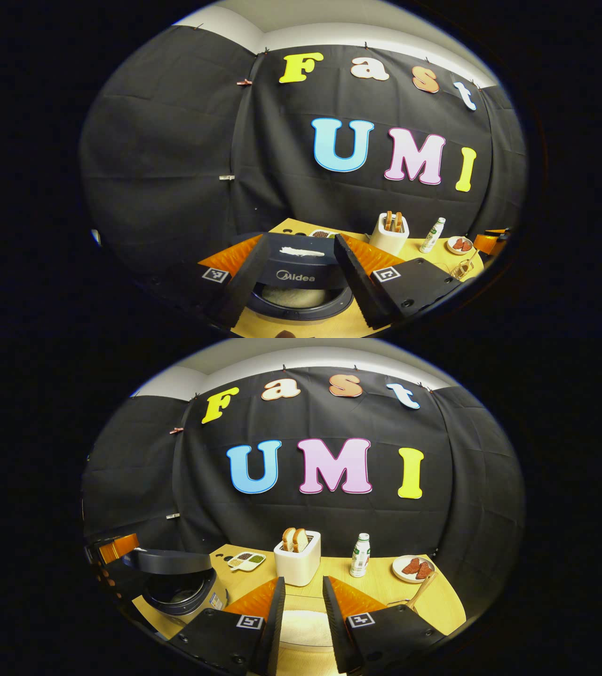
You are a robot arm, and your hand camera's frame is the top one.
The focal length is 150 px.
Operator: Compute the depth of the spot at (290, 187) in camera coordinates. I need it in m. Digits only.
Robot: 0.830
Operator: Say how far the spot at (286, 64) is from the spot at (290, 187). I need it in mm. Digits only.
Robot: 951
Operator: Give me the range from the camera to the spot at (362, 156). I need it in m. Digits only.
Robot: 0.729
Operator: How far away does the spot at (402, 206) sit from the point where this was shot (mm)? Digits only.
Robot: 656
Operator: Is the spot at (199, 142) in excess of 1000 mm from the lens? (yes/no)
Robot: No
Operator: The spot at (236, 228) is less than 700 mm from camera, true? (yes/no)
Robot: No
